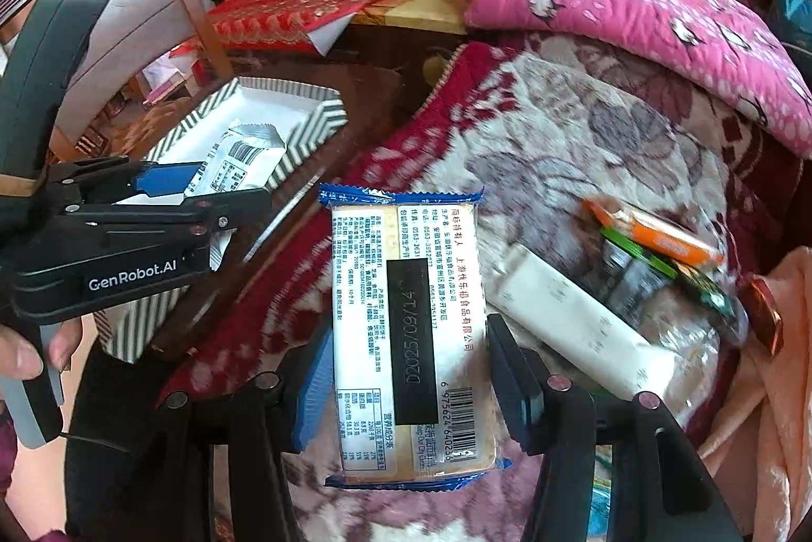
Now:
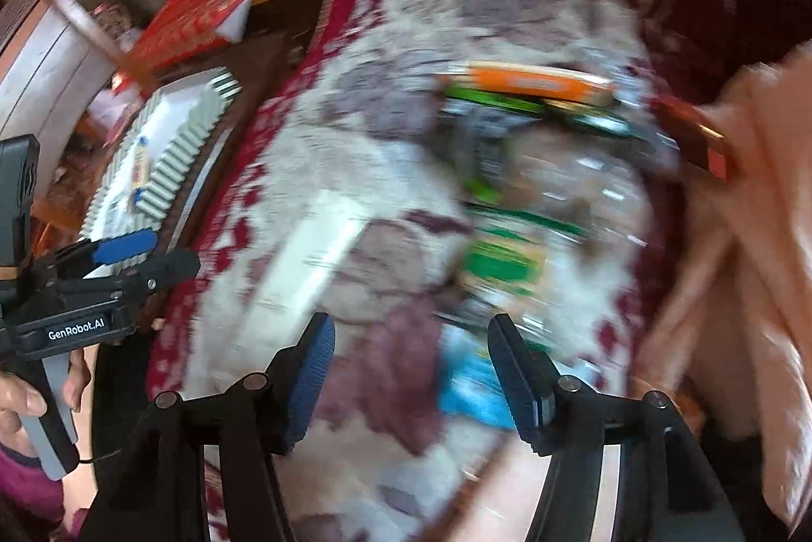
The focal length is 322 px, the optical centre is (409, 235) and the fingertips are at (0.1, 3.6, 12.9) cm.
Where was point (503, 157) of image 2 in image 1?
[643, 316]
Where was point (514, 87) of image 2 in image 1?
[658, 245]
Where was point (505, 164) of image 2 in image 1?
[643, 322]
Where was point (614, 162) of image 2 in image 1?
[710, 331]
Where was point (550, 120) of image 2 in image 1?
[677, 284]
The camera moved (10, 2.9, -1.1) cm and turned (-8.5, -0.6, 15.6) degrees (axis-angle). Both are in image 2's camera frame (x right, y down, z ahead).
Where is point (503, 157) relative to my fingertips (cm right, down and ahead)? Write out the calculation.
In image 1: (643, 316)
Lens distortion: too large to triangulate
Depth by eye ≈ 16.8 cm
Right of the camera ≈ 5.1 cm
Down from the camera ≈ -4.3 cm
Offset = (right, down, depth) - fingertips = (5.1, -4.3, 16.8) - (0.1, 3.6, 12.9) = (5.0, -7.9, 3.9) cm
Is that point where the fingertips would close? no
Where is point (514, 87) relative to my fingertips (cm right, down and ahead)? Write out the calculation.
In image 1: (658, 245)
Lens distortion: too large to triangulate
Depth by eye ≈ 18.0 cm
Right of the camera ≈ 6.6 cm
Down from the camera ≈ -9.4 cm
Offset = (right, down, depth) - fingertips = (6.6, -9.4, 18.0) - (0.1, 3.6, 12.9) = (6.5, -13.0, 5.1) cm
Is that point where the fingertips would close? no
